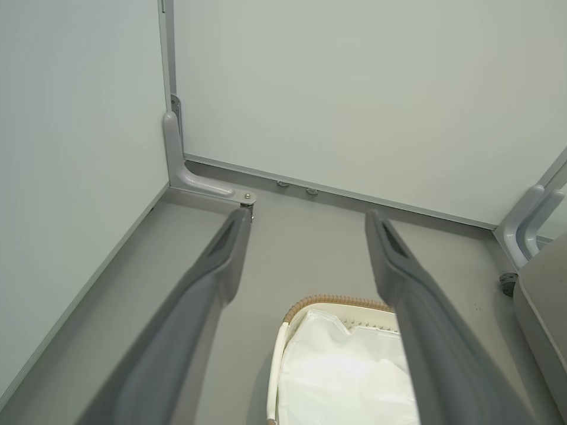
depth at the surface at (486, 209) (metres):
0.77
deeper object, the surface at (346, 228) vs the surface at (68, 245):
surface at (346, 228)
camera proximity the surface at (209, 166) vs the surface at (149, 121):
surface at (149, 121)
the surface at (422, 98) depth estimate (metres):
0.61
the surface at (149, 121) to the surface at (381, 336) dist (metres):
0.57
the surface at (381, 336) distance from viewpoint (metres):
0.48
